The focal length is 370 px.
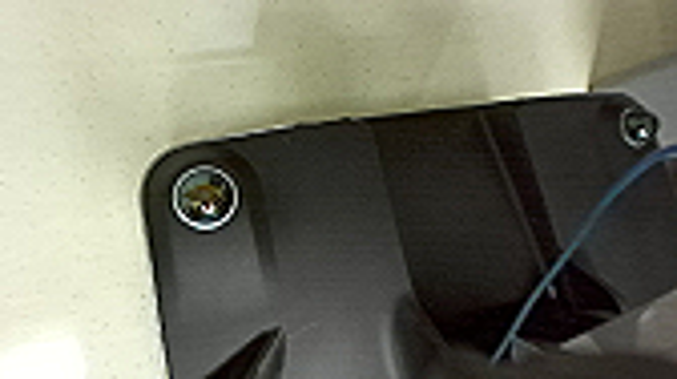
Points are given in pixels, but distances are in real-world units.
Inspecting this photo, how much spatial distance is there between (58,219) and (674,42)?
4.778 feet

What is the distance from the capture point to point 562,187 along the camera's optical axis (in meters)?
0.43

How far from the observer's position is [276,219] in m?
0.33

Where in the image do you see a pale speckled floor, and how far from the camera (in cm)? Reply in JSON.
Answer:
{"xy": [90, 131], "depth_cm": 54.9}

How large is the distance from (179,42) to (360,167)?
430mm

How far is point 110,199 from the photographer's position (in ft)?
1.79

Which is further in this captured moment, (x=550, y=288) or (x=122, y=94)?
(x=122, y=94)

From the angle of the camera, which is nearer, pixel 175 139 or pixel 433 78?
pixel 175 139

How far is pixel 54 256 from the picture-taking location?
20.47 inches

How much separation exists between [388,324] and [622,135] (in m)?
0.40

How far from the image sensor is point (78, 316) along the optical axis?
52.0 cm

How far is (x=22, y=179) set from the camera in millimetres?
519

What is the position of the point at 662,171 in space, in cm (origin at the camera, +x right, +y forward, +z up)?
(43.1, 48.5, 2.4)

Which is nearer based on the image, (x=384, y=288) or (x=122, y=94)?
(x=384, y=288)

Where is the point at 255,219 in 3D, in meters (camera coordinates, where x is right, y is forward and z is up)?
(-0.074, 0.328, -0.027)

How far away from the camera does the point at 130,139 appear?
1.845 feet

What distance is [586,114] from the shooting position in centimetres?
46.5

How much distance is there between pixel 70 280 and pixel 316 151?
17.03 inches
